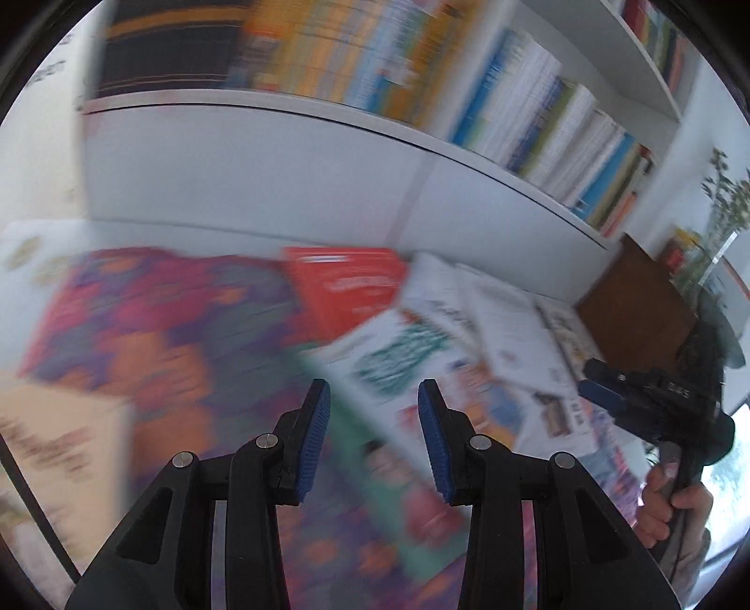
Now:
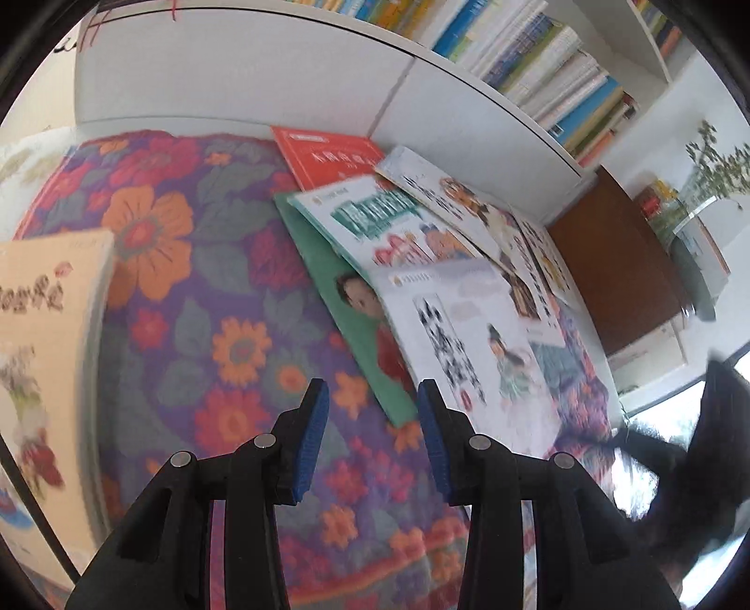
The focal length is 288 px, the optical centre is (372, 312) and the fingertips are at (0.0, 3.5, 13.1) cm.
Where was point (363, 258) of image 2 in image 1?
[388, 424]
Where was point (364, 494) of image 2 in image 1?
out of view
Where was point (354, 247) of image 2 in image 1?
[378, 409]
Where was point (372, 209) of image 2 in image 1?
[395, 357]
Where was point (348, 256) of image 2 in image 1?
[371, 422]
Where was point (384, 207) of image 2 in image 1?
[408, 350]
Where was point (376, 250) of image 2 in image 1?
[401, 411]
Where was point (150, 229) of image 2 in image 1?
[164, 388]
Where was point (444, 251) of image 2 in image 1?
[473, 390]
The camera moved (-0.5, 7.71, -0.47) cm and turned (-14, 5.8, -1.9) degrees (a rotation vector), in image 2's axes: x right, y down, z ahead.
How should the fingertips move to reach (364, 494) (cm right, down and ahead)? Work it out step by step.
Match in image 1: out of view, so can't triangulate
Depth by eye ≈ 15.6 cm
Right of the camera ≈ -0.5 cm
Down from the camera ≈ 11.4 cm
From the fingertips = (right, down, depth) - fingertips = (-0.5, 11.4, 15.6) - (0.0, 3.5, 13.1) = (-0.5, 7.9, 2.5) cm
Between the fingers? no
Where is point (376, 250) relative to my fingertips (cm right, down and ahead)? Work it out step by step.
Match in image 1: (401, 411)
Lens distortion: small
With the camera's turn undone = (401, 411) rotated by (14, -5.8, 1.9) degrees = (369, 337)
Disparity in y = 337 - 250 = 87 px
Pixels from centre = 337 - 312 = 25 px
Depth = (focal length * move down - pixels from centre * move ahead) / disparity = (288 * 7.71 - 25 * (-0.47)) / 87 = (2220.48 - (-11.75)) / 87 = 2232.23 / 87 = 25.7 cm
Right of the camera = (x - centre x) * depth / focal length = (376 - 372) * 25.7 / 288 = 0.4 cm
Down from the camera = (y - centre y) * depth / focal length = (250 - 312) * 25.7 / 288 = -5.5 cm
From the fingertips = (right, down, depth) - fingertips = (0.4, -5.5, 25.7) - (0.0, 3.5, 13.1) = (0.4, -9.0, 12.6) cm
Between the fingers? no
